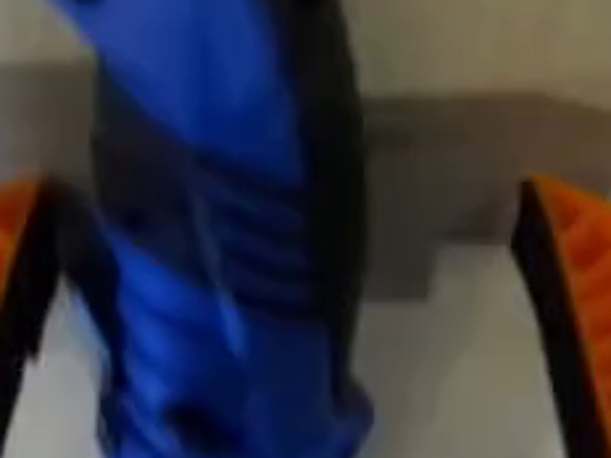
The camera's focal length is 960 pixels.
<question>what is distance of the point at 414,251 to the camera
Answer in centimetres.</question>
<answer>Around 21.8 centimetres.</answer>
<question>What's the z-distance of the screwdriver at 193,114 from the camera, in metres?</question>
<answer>Maybe 0.184 metres.</answer>
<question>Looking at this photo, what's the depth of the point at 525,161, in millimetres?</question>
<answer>About 208 millimetres from the camera.</answer>
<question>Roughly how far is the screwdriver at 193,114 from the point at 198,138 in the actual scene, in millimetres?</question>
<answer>That's roughly 5 millimetres.</answer>
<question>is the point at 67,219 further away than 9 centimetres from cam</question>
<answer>Yes.</answer>
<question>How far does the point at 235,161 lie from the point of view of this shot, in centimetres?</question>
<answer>Depth: 18.6 centimetres.</answer>
